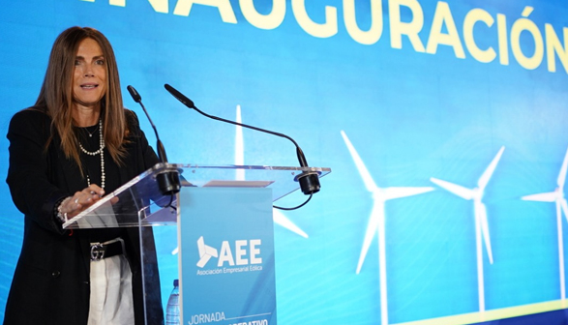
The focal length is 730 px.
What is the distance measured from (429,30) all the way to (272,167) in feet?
10.4

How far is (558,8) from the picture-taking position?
5447mm

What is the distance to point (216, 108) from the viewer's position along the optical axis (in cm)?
361

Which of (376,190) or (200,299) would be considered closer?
(200,299)

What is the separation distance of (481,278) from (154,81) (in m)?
2.45

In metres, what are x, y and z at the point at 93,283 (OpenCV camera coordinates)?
(-0.48, 0.30, 1.84)

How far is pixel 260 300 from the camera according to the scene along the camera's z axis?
1645 millimetres

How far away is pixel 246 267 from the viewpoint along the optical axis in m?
1.63

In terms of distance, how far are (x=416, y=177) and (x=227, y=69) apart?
1387 mm

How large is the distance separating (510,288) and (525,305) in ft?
0.64

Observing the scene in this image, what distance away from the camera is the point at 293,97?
3887 mm

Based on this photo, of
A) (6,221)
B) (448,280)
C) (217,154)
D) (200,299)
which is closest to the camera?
(200,299)

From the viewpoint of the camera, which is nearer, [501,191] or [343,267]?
[343,267]

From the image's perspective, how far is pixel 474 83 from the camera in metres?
4.75

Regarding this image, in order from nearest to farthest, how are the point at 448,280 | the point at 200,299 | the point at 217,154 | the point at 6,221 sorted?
the point at 200,299 < the point at 6,221 < the point at 217,154 < the point at 448,280

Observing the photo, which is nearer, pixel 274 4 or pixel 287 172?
pixel 287 172

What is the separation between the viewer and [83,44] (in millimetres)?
2001

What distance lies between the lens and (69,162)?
6.28 ft

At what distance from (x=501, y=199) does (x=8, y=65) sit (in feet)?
10.4

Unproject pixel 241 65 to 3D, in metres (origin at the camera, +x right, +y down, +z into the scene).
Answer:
(-0.22, -0.50, 3.73)

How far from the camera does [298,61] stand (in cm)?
394

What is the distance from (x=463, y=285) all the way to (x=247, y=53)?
1.98m

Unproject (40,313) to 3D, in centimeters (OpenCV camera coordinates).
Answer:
(-59, 37, 178)
